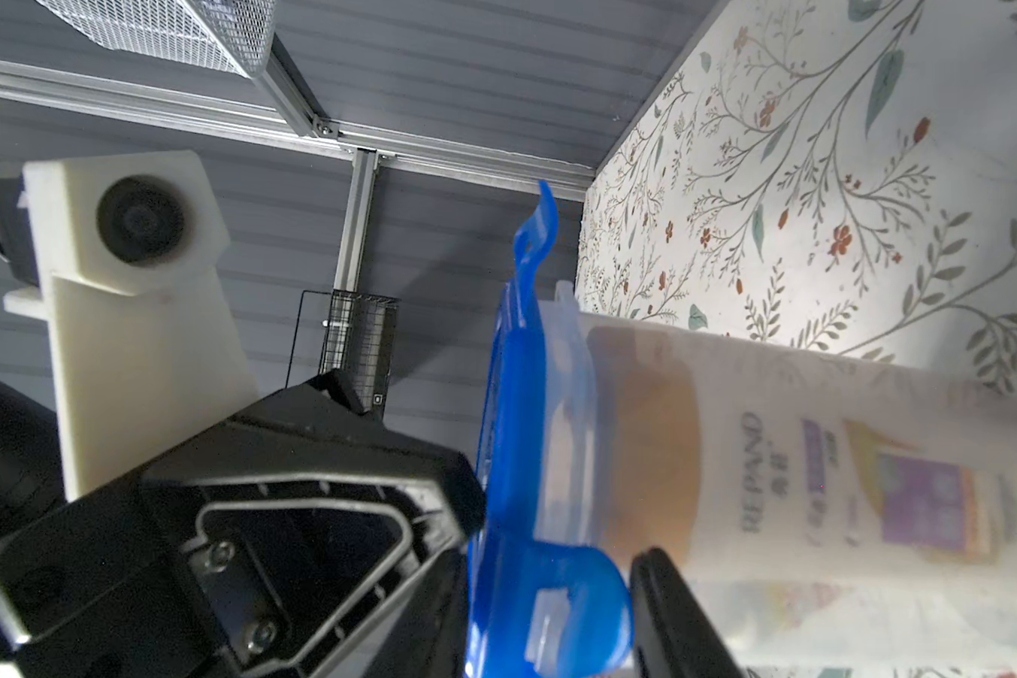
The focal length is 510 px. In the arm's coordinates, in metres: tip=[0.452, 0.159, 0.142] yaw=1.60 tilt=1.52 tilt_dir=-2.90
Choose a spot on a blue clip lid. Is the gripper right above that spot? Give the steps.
Blue clip lid: pixel (550, 631)
Spot straight below the gripper: (705, 592)
Gap right in the picture ≈ -0.001 m
Gap up in the picture ≈ -0.008 m
Picture right, in the arm's axes = (cos(yaw), sin(yaw)) = (cos(1.60), sin(1.60)) = (-0.029, 1.000)
Picture up, in the arm's axes = (-sin(yaw), cos(yaw)) = (-1.000, -0.029)
Move = gap right × picture right + gap up × picture up = -0.001 × (-0.029, 1.000) + (-0.008) × (-1.000, -0.029) = (0.008, -0.001) m
New position = tip + move = (0.452, 0.159) + (0.008, -0.001) = (0.460, 0.158) m
Length of the move = √(0.008² + (-0.001)²) = 0.008 m
Lined up (within 0.02 m)? 0.008 < 0.02, so yes
